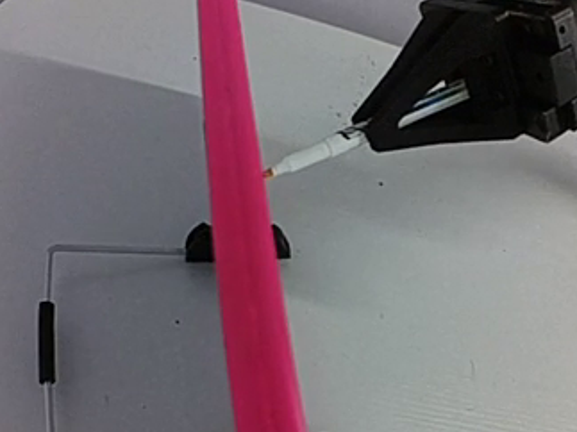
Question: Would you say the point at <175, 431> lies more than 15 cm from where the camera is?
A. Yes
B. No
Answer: A

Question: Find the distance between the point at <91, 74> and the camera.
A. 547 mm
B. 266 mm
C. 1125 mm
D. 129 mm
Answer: A

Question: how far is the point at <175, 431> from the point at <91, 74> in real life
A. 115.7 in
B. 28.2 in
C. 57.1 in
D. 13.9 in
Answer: D

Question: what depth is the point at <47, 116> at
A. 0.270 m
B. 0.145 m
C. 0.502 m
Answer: C

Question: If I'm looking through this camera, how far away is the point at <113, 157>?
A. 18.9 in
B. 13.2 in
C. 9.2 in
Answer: A

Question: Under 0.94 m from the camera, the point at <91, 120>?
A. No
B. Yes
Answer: B

